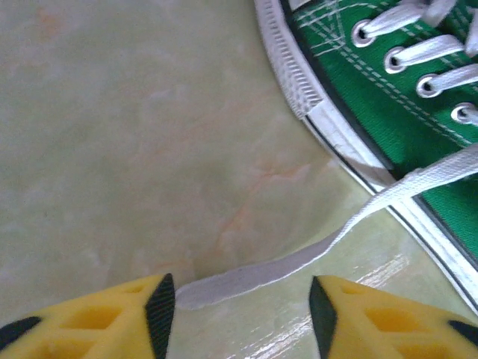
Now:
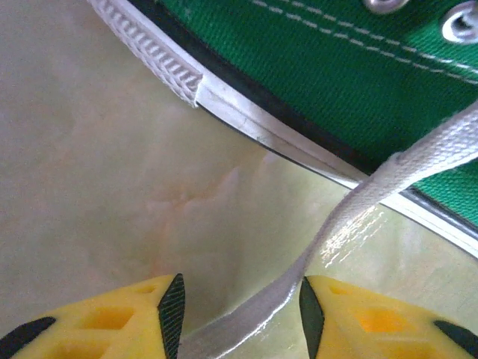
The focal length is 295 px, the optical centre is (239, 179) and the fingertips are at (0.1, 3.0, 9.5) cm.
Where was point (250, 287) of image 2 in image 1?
[297, 244]
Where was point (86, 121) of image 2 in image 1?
[231, 106]
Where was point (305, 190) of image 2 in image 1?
[347, 190]
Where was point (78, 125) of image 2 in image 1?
[225, 106]
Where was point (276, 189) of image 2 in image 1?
[330, 184]
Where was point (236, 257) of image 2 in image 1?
[293, 221]
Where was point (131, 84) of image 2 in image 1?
[265, 94]
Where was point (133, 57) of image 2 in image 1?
[274, 81]
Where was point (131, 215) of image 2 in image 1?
[237, 170]
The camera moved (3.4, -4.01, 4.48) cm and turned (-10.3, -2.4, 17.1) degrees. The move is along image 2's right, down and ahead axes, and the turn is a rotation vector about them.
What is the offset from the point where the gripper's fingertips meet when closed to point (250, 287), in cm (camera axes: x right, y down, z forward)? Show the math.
In image 1: (297, 244)
Lens distortion: small
Corrected for the turn = (297, 244) rotated by (10.3, 2.4, -17.1) degrees = (317, 170)
Disparity in y = 170 − 287 = -117 px
Pixels from centre = 170 − 179 = -9 px
Depth = (focal length × move down − pixels from centre × move ahead) / disparity = (295 × (-4.01) − (-9) × 4.48) / (-117) = (-1182.95 − (-40.32)) / (-117) = -1142.63 / (-117) = 9.8 cm
Right of the camera = (x − centre x) × depth / focal length = (250 − 239) × 9.8 / 295 = 0.4 cm
Down from the camera = (y − centre y) × depth / focal length = (287 − 179) × 9.8 / 295 = 3.6 cm
From the fingertips = (right, down, depth) − fingertips = (0.4, 3.6, 9.8) − (0.1, 3.0, 9.5) = (0.3, 0.6, 0.3) cm
Would closing now pinch that exact spot? yes
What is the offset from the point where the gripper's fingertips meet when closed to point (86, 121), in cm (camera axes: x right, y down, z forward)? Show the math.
In image 1: (231, 106)
Lens distortion: small
Corrected for the turn = (231, 106) rotated by (10.3, 2.4, -17.1) degrees = (213, 52)
Disparity in x = 213 − 86 = 127 px
Pixels from centre = 213 − 239 = -26 px
Depth = (focal length × move right − pixels from centre × move ahead) / disparity = (295 × 3.4 − (-26) × 4.48) / 127 = (1003 − (-116.48)) / 127 = 1119.48 / 127 = 8.8 cm
Right of the camera = (x − centre x) × depth / focal length = (86 − 239) × 8.8 / 295 = -4.6 cm
Down from the camera = (y − centre y) × depth / focal length = (121 − 179) × 8.8 / 295 = -1.7 cm
From the fingertips = (right, down, depth) − fingertips = (-4.6, -1.7, 8.8) − (0.1, 3.0, 9.5) = (-4.7, -4.7, -0.7) cm
Would closing now pinch that exact spot? no
